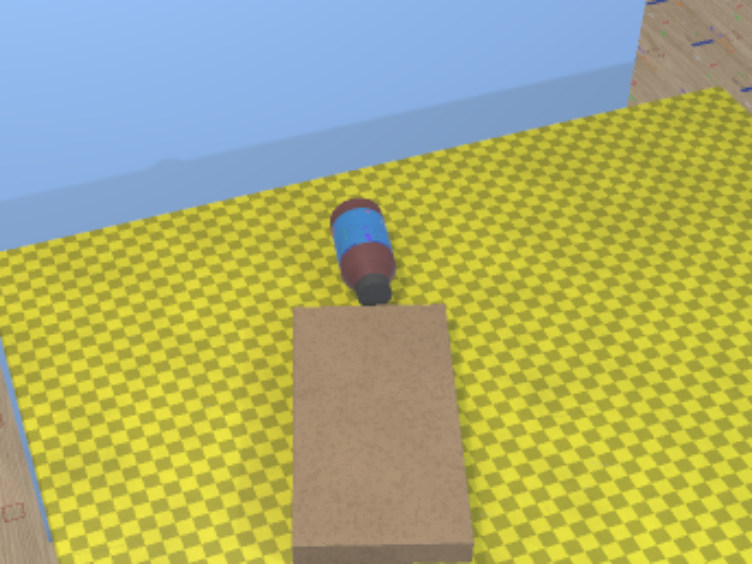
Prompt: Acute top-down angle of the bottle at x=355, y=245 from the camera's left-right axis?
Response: About 81 deg

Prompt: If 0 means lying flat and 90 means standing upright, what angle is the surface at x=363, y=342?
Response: About 0 deg

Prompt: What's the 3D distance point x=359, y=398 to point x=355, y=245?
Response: About 6 inches

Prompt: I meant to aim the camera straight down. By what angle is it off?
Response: About 48 deg

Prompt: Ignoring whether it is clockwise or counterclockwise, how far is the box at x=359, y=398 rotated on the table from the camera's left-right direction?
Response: About 88 deg

